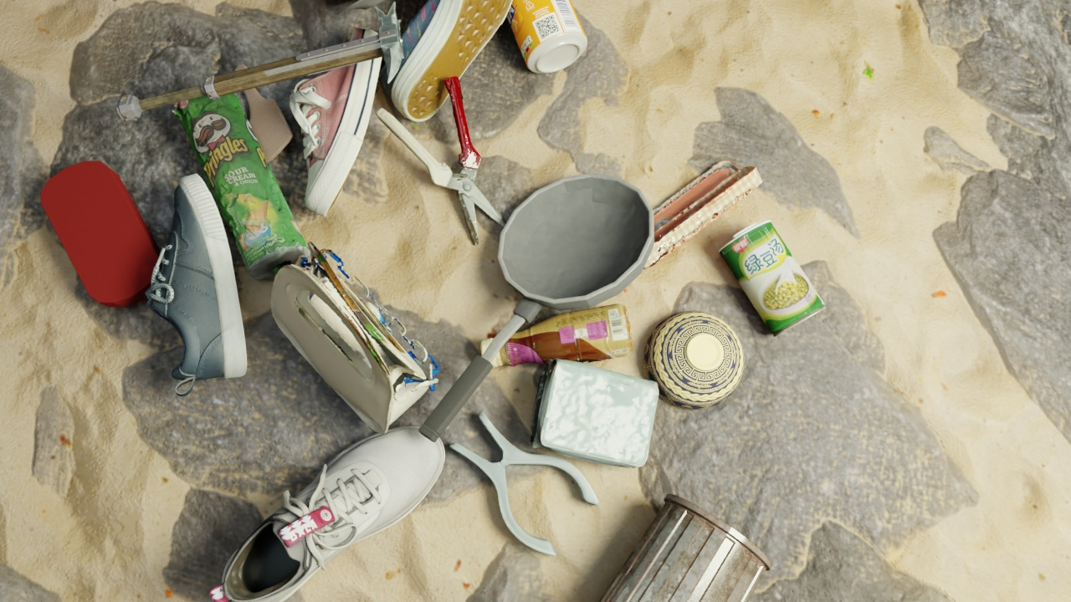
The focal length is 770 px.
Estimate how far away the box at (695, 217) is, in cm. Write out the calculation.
Edges: (645, 265), (761, 177)
True size ≈ 16.9 cm
Size in pixels = √((761 − 645)² + (265 − 177)²) = 146 px
Depth = focal length × true size ÷ size in pixels = 770 × 16.9 ÷ 146 = 89.1 cm
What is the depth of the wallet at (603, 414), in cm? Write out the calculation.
Edges: (536, 403), (654, 424)
True size ≈ 12.9 cm
Size in pixels = √((654 − 536)² + (424 − 403)²) = 120 px
Depth = focal length × true size ÷ size in pixels = 770 × 12.9 ÷ 120 = 82.8 cm
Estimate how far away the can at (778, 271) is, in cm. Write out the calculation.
Edges: (742, 229), (802, 321)
True size ≈ 12.5 cm
Size in pixels = √((802 − 742)² + (321 − 229)²) = 110 px
Depth = focal length × true size ÷ size in pixels = 770 × 12.5 ÷ 110 = 87.5 cm
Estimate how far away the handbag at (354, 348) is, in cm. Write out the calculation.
Edges: (281, 267), (412, 405)
True size ≈ 19.2 cm
Size in pixels = √((412 − 281)² + (405 − 267)²) = 190 px
Depth = focal length × true size ÷ size in pixels = 770 × 19.2 ÷ 190 = 77.8 cm
